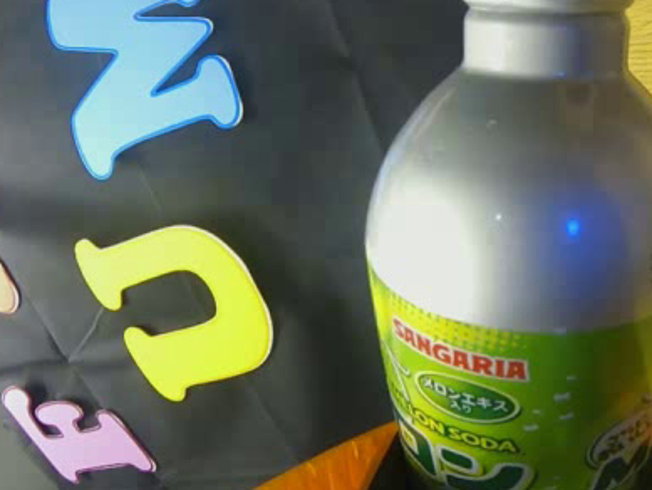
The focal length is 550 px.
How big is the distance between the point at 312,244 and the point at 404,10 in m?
0.385

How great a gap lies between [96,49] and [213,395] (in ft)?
2.147

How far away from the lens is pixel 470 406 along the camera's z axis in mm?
92

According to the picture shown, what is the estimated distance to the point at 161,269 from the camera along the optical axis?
85.2 centimetres

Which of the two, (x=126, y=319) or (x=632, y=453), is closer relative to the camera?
(x=632, y=453)

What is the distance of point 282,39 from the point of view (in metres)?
0.700

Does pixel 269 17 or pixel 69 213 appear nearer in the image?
pixel 269 17

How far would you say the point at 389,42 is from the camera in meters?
0.676

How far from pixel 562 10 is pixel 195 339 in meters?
0.880

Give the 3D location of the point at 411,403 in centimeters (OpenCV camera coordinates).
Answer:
(1.5, 3.6, 10.6)

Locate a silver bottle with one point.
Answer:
(538, 259)

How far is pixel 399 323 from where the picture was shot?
94mm

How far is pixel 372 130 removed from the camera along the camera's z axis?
2.356ft

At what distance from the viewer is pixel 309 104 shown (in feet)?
2.370

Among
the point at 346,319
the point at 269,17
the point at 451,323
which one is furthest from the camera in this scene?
the point at 346,319

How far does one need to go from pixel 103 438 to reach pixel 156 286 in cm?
45.5

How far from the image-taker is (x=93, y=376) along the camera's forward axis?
96.2 cm

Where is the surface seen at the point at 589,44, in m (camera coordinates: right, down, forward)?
(0.038, -0.035, 0.071)
